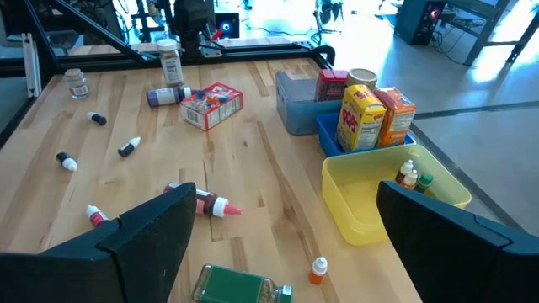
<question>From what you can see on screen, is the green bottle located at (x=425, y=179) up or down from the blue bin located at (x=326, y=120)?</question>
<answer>Down.</answer>
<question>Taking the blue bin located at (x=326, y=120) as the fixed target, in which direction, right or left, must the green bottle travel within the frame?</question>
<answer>Left.</answer>
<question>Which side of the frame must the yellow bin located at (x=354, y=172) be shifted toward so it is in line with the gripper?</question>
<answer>Left.</answer>
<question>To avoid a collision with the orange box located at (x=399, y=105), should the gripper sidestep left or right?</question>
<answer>Left.</answer>
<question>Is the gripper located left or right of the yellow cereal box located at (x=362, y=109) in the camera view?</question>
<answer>Left.</answer>
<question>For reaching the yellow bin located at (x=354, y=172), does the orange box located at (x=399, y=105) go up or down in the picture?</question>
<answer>Down.</answer>
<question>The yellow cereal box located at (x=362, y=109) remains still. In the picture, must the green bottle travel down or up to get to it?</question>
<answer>Up.</answer>
